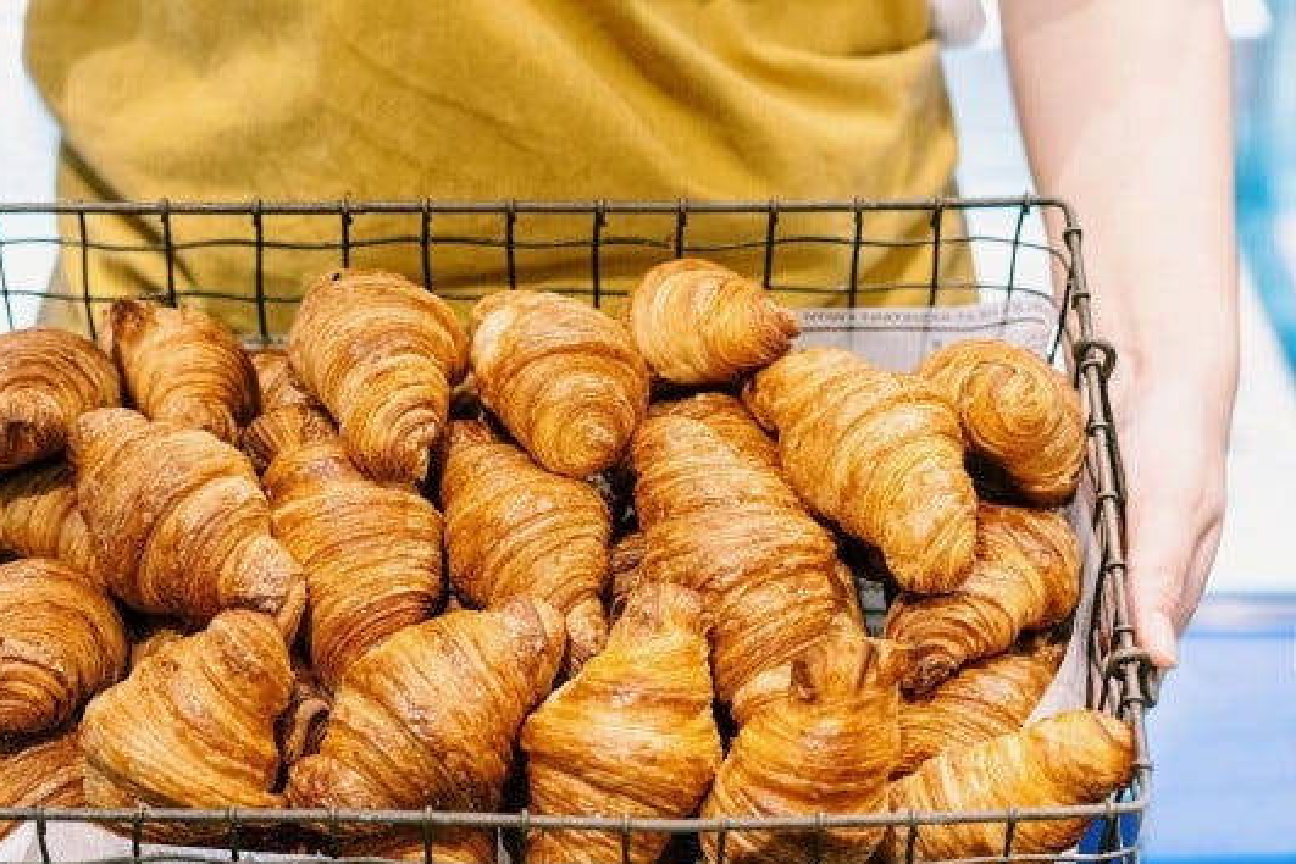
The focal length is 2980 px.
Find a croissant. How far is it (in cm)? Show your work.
Location: (738, 543)
Endpoints: (672, 403), (784, 687)
Apparent size = sqrt((784 - 672)^2 + (687 - 403)^2) = 305 px
Physical size ≈ 11.2 cm
Distance = focal length * physical size / apparent size = 2980 * 11.2 / 305 = 109.4 cm
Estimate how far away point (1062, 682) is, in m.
1.10
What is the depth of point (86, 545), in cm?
113.9
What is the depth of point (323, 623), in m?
1.09
